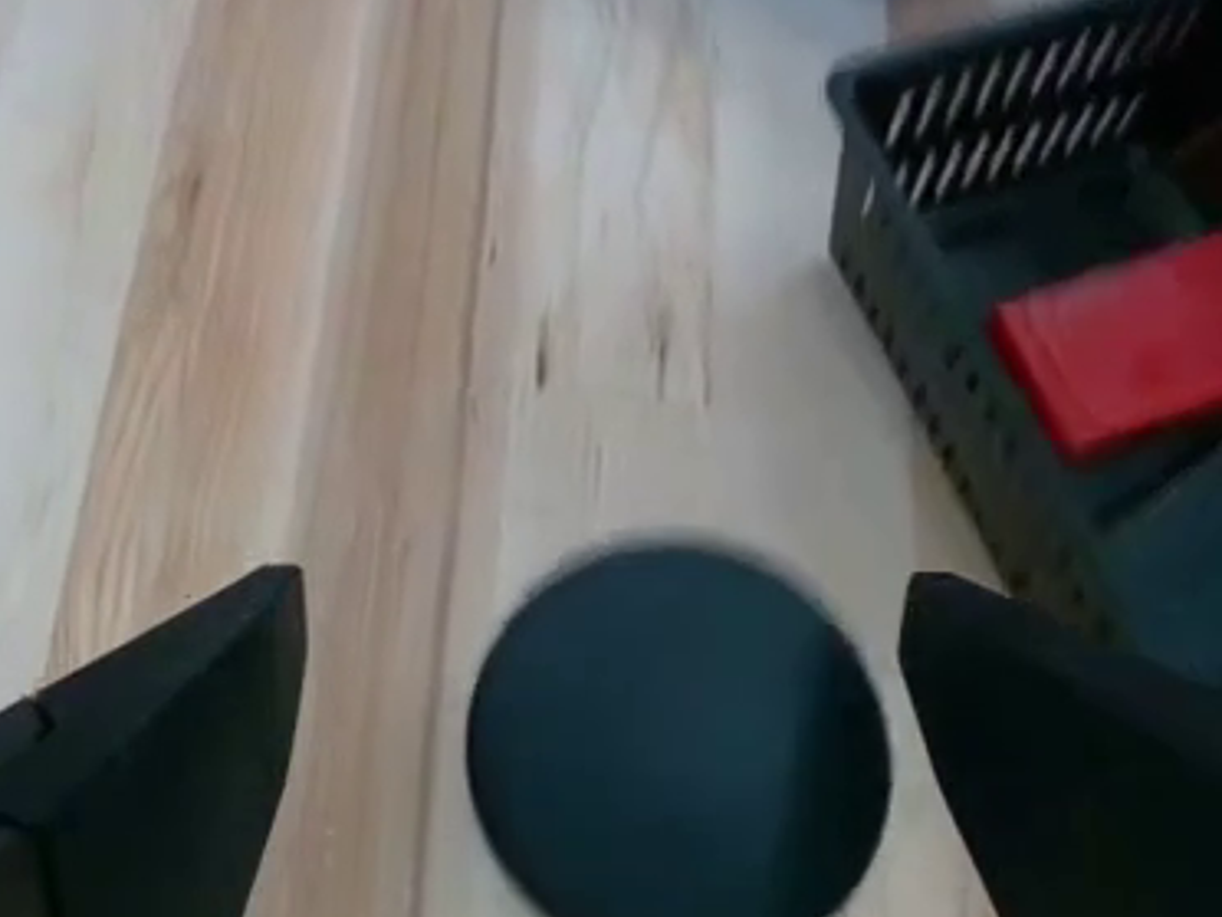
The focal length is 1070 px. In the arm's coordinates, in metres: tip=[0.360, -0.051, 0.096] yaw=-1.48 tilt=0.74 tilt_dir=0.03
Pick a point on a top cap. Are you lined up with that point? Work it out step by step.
Top cap: at (678, 751)
Where the gripper would land if lowered straight down: (602, 628)
Error right in the image ~ 0.008 m
Error up in the image ~ -0.013 m
Image right, in the arm's axes = (cos(yaw), sin(yaw)) = (cos(-1.48), sin(-1.48)) = (0.091, -0.996)
Image up, in the arm's axes = (-sin(yaw), cos(yaw)) = (0.996, 0.091)
Move = error right * image right + error up * image up = 0.008 * (0.091, -0.996) + (-0.013) * (0.996, 0.091) = (-0.012, -0.009) m
Target = tip + move = (0.360, -0.051) + (-0.012, -0.009) = (0.348, -0.060) m
Distance to move = sqrt((-0.012)**2 + (-0.009)**2) = 0.015 m
Lined up (within 0.02 m)? 0.015 < 0.02, so yes
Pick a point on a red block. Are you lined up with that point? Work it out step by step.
Red block: at (1164, 330)
Where the gripper would land if lowered straight down: (602, 628)
Error right in the image ~ 0.133 m
Error up in the image ~ 0.080 m
Image right, in the arm's axes = (cos(yaw), sin(yaw)) = (cos(-1.48), sin(-1.48)) = (0.091, -0.996)
Image up, in the arm's axes = (-sin(yaw), cos(yaw)) = (0.996, 0.091)
Move = error right * image right + error up * image up = 0.133 * (0.091, -0.996) + 0.080 * (0.996, 0.091) = (0.092, -0.125) m
Target = tip + move = (0.360, -0.051) + (0.092, -0.125) = (0.452, -0.176) m
Distance to move = sqrt(0.092**2 + (-0.125)**2) = 0.155 m
Lined up (within 0.02 m)? 0.155 >= 0.02, so no
